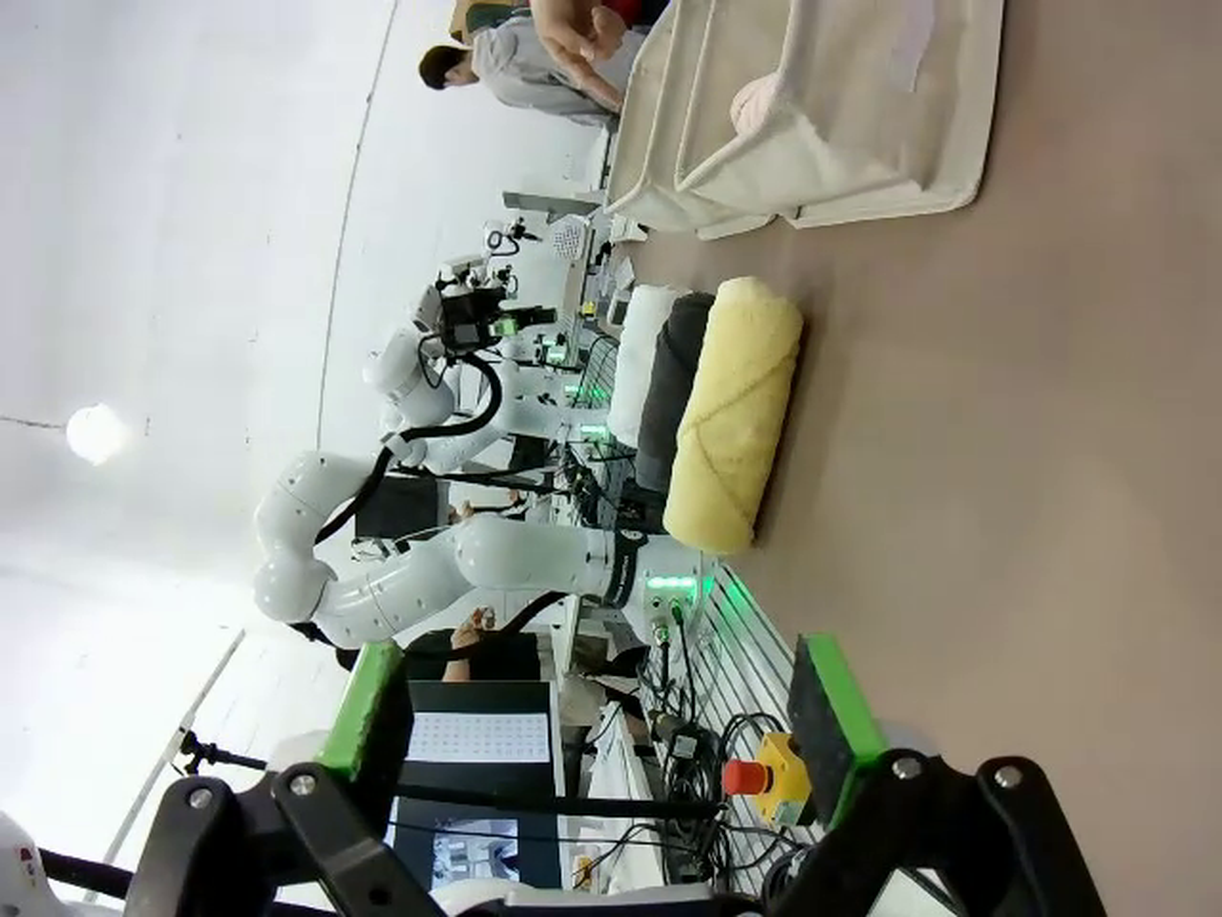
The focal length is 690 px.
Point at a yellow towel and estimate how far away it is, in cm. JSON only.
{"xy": [736, 409], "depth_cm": 54.4}
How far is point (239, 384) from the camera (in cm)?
407.9
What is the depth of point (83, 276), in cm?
356.7
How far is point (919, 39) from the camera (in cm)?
29.7
